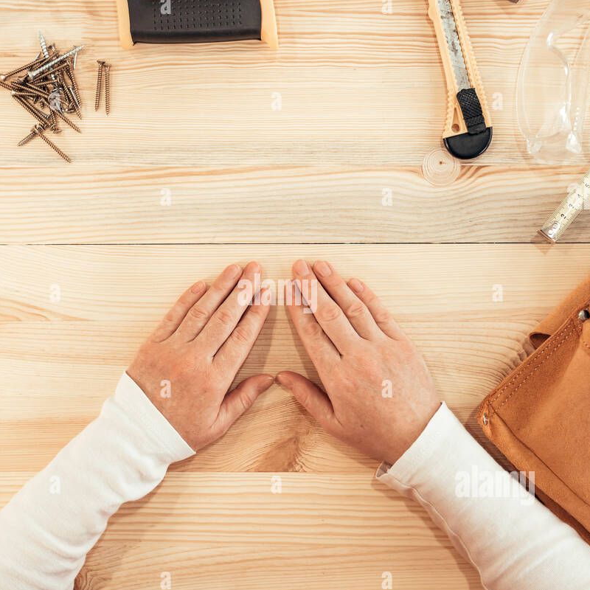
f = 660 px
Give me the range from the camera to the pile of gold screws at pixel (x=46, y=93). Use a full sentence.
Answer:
The distance between the lens and the pile of gold screws at pixel (x=46, y=93) is 21.4 inches.
